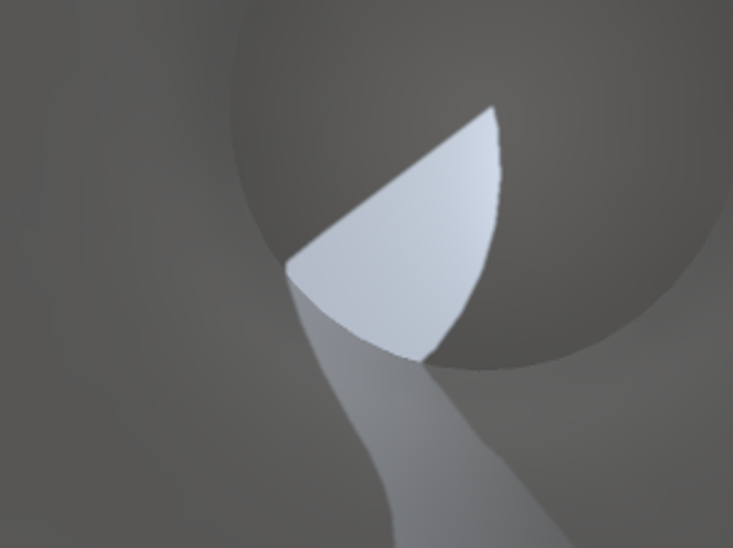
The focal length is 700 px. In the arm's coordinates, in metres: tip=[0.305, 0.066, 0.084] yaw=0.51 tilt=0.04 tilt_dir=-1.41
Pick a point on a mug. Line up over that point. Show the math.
Mug: at (456, 314)
Going straight down, the gripper lands at: (460, 504)
Gap right in the picture ≈ -0.001 m
Gap up in the picture ≈ 0.036 m
Picture right, in the arm's axes = (cos(yaw), sin(yaw)) = (cos(0.51), sin(0.51)) = (0.873, 0.488)
Picture up, in the arm's axes = (-sin(yaw), cos(yaw)) = (-0.488, 0.873)
Move = gap right · picture right + gap up · picture up = -0.001 · (0.873, 0.488) + 0.036 · (-0.488, 0.873) = (-0.018, 0.031) m
Goal = tip + move = (0.305, 0.066) + (-0.018, 0.031) = (0.287, 0.097) m
Length of the move = √((-0.018)² + 0.031²) = 0.036 m
Lined up already (within 0.02 m)? 0.036 ≥ 0.02, so no
